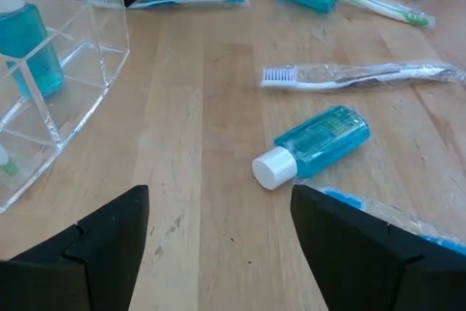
Looking at the small blue bottle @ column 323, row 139, you'd find the gripper off to the left in this shot.
From the camera's view, the hand is located, with respect to the white cap @ column 274, row 166, on the left.
